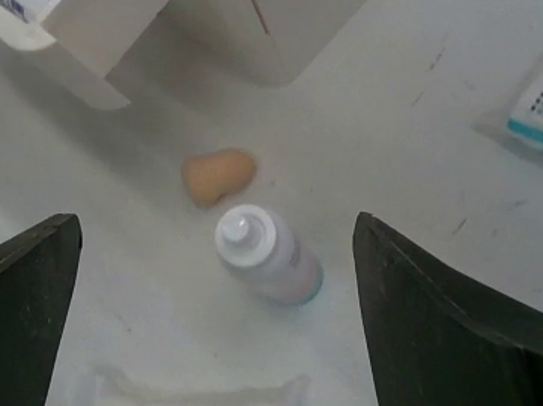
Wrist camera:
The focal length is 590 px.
Question: Quick one: fingertip distance to the small white bottle at (259, 247), in mm?
Answer: 160

